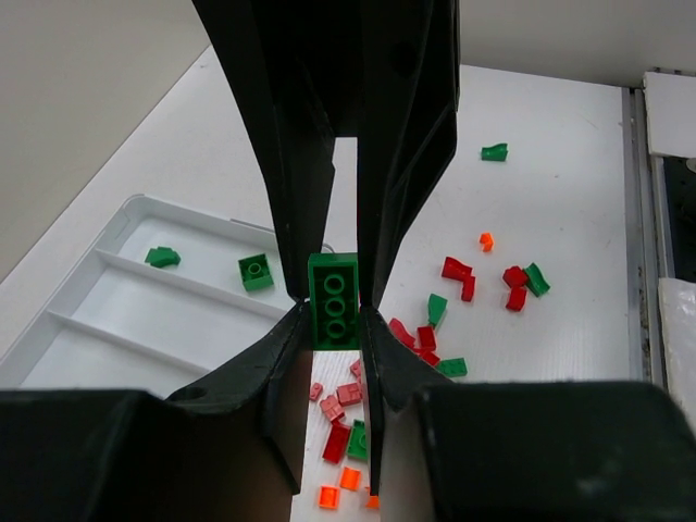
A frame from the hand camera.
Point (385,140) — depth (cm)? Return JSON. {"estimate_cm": 12}
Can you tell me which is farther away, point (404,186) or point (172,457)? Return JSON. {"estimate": "point (404,186)"}
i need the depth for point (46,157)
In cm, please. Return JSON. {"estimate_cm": 51}
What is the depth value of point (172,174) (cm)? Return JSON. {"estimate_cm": 58}
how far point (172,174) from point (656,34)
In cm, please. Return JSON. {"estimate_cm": 73}
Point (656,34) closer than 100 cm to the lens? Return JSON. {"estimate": true}
